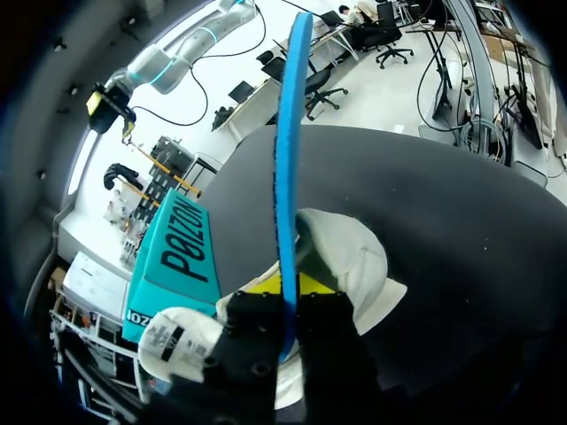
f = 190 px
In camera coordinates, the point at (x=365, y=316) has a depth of 148 millimeters.
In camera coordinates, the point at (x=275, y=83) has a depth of 2722 millimeters.
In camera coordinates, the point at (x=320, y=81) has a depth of 1765 millimeters.
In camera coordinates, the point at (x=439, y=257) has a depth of 130 millimeters.
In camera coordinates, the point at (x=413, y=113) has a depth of 1156 millimeters.
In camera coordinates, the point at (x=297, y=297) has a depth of 85 millimeters.
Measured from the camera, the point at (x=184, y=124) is 2305 millimeters away.
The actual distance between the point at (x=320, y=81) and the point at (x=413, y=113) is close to 1134 millimeters.
